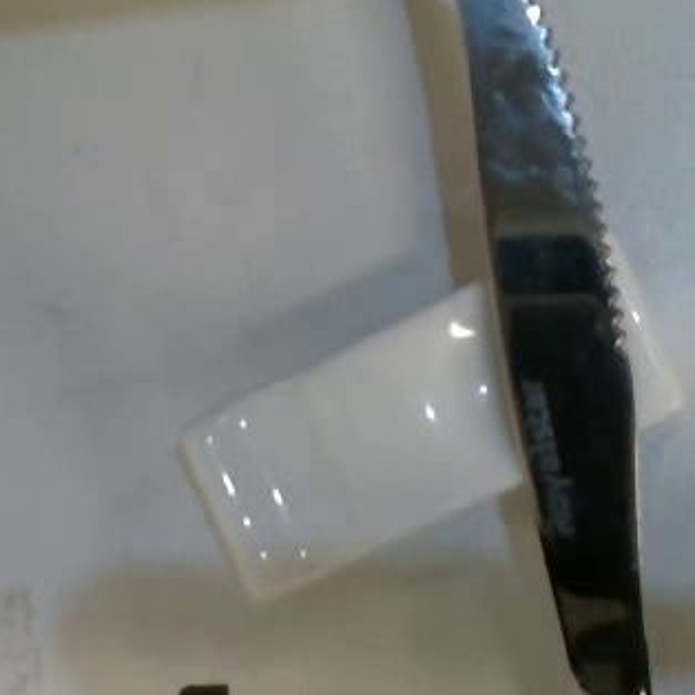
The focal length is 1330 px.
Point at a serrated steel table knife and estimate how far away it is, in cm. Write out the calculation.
Location: (572, 388)
Endpoints: (525, 452), (634, 433)
Size in pixels = √((634 - 525)² + (452 - 433)²) = 111 px
Physical size ≈ 1.6 cm
Distance = focal length · physical size / size in pixels = 1330 · 1.6 / 111 = 19.2 cm
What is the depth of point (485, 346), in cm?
20.5
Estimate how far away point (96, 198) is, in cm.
22.6
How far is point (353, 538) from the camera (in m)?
0.210
